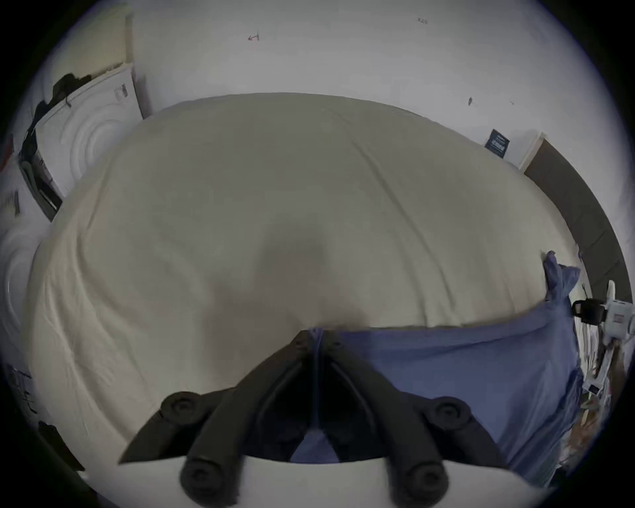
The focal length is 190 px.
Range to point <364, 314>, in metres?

0.123 metres

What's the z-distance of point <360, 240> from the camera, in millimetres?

156 millimetres

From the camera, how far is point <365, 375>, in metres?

0.066 metres

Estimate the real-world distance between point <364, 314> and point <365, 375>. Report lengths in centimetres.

5.9 centimetres

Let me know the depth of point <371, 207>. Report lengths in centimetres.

17.9 centimetres

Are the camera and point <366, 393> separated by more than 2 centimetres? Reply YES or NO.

YES

